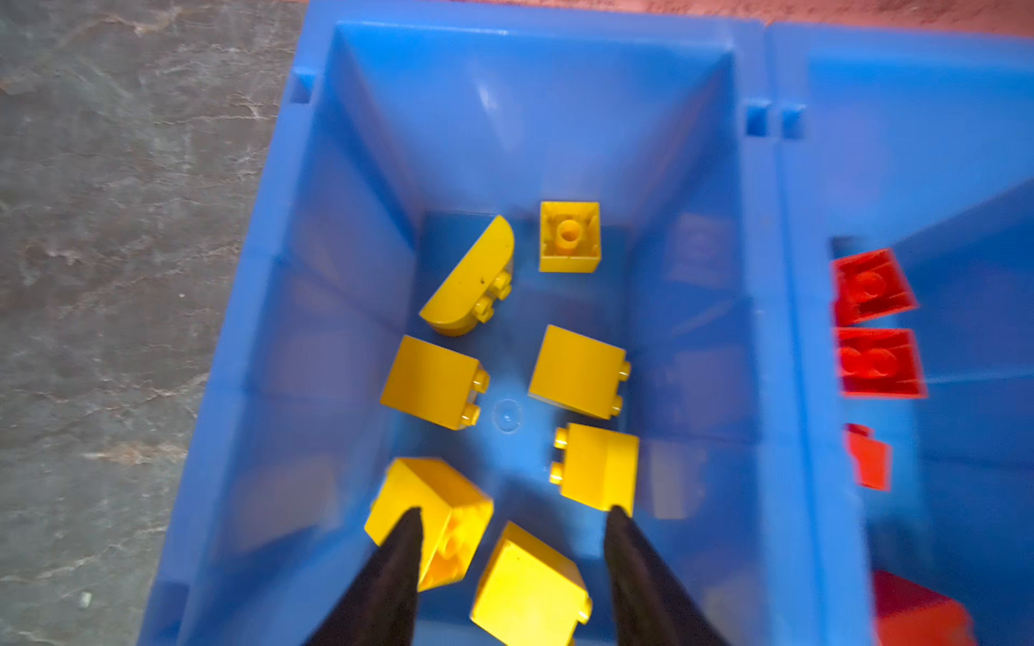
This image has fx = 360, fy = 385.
Based on the image, is the yellow brick at (583, 369) more than 95 millimetres across? Write 1 for yes and 0 for no.
Answer:
0
Which direction, right or left, would a robot push the yellow brick at (583, 369) to get it to the yellow block at (425, 483)?
Answer:
Left.
If someone slid the yellow block at (425, 483) over to the yellow brick at (583, 369), would it travel up or down in the frame?
Answer:
Up.
